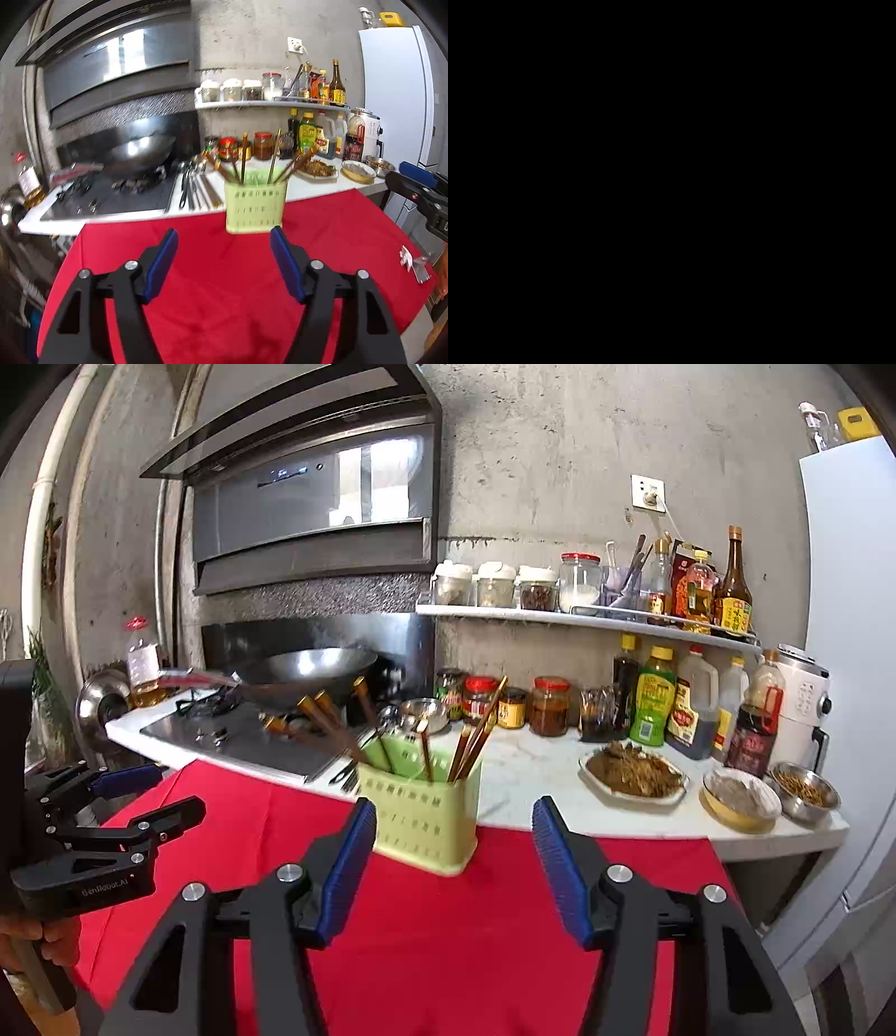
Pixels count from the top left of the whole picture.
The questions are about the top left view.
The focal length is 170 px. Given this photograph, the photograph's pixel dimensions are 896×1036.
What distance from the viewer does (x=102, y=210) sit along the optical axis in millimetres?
501

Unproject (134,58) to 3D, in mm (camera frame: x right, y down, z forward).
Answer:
(-389, -573, 518)

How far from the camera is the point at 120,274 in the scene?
6.4cm

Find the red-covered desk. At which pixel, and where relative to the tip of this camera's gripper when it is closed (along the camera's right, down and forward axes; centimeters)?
(218,279), offset (-1.0, 13.8, 16.6)

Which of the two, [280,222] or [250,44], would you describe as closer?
[280,222]

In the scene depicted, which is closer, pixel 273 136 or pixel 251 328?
pixel 251 328

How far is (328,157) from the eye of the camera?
0.794m

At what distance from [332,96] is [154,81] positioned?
856 mm

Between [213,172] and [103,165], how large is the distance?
0.437 meters

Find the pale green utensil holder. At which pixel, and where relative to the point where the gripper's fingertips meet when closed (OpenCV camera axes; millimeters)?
(256, 208), offset (73, 9, 246)

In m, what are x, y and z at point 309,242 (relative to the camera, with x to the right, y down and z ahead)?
(0.199, 0.125, 0.353)

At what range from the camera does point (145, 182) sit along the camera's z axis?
623mm

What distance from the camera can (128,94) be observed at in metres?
0.615

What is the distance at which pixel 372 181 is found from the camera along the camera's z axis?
558mm

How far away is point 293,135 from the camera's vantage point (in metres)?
0.800

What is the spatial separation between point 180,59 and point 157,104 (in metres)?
0.238

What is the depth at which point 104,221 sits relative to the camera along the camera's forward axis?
45.2 centimetres

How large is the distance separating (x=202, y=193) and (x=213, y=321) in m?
0.416

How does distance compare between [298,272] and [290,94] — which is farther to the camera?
[290,94]
